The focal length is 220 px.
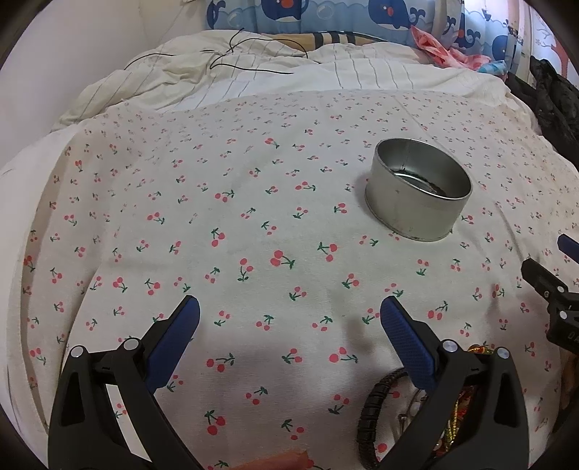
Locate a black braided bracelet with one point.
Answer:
(373, 405)

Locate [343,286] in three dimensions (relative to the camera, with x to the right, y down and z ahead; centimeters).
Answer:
(3.9, 3.6, 15.3)

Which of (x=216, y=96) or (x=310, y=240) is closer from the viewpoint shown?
(x=310, y=240)

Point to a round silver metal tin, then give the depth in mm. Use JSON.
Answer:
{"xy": [418, 190], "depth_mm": 140}

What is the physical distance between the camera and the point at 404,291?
5.62 inches

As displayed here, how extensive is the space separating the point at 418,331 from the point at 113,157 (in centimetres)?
39.9

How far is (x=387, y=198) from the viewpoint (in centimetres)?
16.8

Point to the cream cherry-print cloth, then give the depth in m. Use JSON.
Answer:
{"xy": [253, 217], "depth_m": 0.195}

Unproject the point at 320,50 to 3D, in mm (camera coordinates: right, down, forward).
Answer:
(121, -708, 625)

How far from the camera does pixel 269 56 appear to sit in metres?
0.629

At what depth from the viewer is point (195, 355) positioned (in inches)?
5.06

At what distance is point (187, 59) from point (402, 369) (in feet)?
2.786

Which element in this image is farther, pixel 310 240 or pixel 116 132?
pixel 116 132

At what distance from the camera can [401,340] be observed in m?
0.083

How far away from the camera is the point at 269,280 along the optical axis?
0.162 m

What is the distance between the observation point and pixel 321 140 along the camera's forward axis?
27.1 cm

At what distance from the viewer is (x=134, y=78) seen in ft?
1.253

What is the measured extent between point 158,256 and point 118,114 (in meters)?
0.348

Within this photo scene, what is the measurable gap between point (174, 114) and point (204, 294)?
44.2cm
